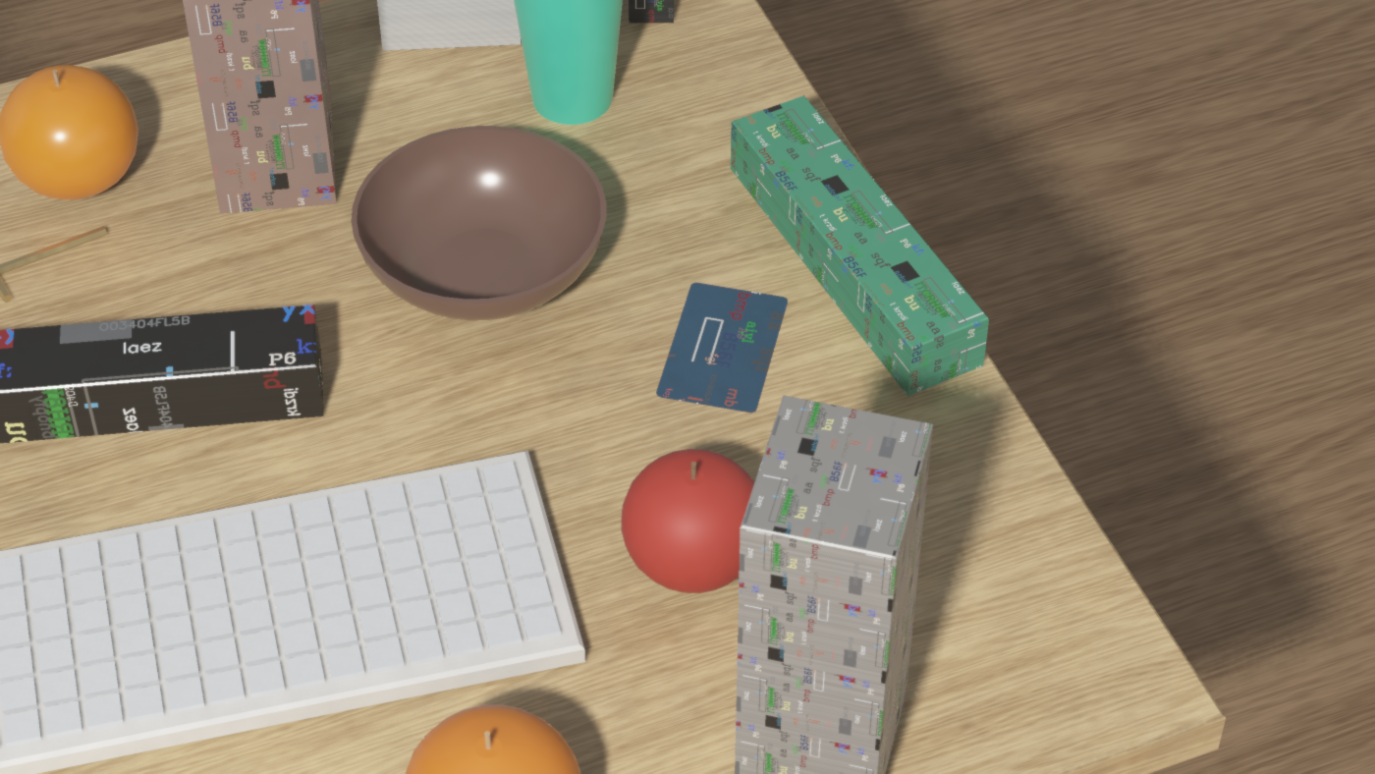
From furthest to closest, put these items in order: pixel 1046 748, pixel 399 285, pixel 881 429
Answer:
pixel 399 285, pixel 1046 748, pixel 881 429

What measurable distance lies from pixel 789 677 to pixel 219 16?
0.488 meters

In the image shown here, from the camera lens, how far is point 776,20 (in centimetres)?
267.0

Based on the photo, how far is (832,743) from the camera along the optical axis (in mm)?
1223

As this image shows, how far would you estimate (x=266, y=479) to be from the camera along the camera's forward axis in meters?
1.399

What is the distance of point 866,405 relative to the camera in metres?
1.434

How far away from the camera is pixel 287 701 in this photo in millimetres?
1289

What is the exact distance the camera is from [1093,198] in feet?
8.205

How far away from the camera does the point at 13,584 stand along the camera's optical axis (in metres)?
1.335

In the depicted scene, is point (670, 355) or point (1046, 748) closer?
point (1046, 748)

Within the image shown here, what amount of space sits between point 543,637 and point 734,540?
103mm

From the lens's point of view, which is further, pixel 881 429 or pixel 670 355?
pixel 670 355

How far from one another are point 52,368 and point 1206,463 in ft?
3.838

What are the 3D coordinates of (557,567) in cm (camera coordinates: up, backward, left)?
(-8.8, -134.3, 6.4)

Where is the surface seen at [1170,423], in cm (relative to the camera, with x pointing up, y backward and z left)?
(-3.1, -231.6, -40.8)

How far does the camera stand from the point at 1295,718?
6.929ft

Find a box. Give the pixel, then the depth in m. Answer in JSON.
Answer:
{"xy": [858, 246], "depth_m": 1.460}

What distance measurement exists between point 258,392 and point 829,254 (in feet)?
1.019
